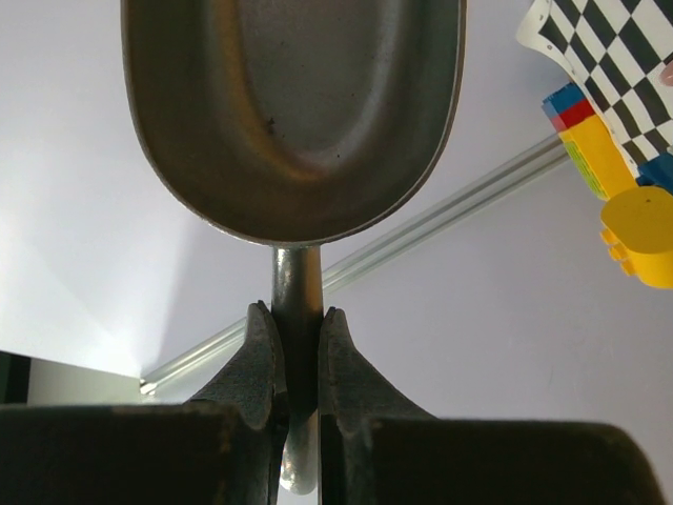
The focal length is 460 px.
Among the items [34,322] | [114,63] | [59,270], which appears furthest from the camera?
[34,322]

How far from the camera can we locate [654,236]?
27.1 cm

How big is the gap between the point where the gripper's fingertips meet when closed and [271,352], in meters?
0.052

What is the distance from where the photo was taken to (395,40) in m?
0.113

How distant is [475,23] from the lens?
47.9 cm

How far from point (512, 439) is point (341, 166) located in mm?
96

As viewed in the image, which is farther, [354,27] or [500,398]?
[500,398]

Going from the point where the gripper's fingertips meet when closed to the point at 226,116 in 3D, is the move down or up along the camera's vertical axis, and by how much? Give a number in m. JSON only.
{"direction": "up", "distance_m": 0.055}

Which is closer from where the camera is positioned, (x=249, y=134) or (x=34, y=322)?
(x=249, y=134)

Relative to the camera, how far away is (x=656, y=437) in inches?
19.49

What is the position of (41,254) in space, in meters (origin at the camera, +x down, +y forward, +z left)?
(0.002, 0.599, 0.406)

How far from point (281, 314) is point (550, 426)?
0.088 m

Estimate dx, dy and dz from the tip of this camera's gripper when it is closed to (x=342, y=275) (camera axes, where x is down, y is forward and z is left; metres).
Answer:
(0.020, 0.638, -0.018)

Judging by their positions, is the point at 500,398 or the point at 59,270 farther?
the point at 59,270

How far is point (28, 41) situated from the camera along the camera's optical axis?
38.1 cm

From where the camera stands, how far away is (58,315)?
2.387ft

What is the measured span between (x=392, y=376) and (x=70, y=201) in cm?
50.0

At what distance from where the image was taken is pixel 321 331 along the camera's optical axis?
11.3 cm

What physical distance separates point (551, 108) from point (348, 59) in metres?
0.500

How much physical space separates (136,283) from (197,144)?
66.5 centimetres

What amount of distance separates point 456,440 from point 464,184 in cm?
70.1

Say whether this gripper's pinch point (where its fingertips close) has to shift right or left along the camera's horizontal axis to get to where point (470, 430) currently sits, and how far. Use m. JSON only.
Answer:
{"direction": "right", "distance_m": 0.019}

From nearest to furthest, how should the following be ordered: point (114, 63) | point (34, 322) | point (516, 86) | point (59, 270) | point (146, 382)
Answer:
point (114, 63) → point (516, 86) → point (59, 270) → point (34, 322) → point (146, 382)

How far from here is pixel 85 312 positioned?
0.744 meters

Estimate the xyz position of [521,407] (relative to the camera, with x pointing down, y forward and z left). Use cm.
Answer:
(19.4, 57.6, -23.0)

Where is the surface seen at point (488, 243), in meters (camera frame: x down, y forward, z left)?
(-0.013, 0.675, -0.221)

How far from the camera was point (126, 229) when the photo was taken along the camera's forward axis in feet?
1.978
